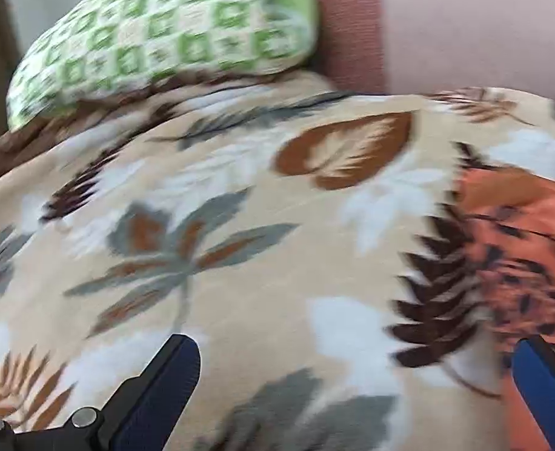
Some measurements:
distance between the surface at x=343, y=45 and the surface at x=541, y=295:
418mm
the surface at x=446, y=205 depth:
264mm
which nearer the surface at x=541, y=295 vs the surface at x=422, y=277:
the surface at x=541, y=295
the surface at x=455, y=90 camera range:
416mm
the surface at x=343, y=45 distance from viewpoint:
450mm
d(the surface at x=422, y=277, the surface at x=455, y=90):
317mm
the surface at x=467, y=84 distance from viewpoint:
417mm
lens-to-surface at x=438, y=110 distance:
374mm
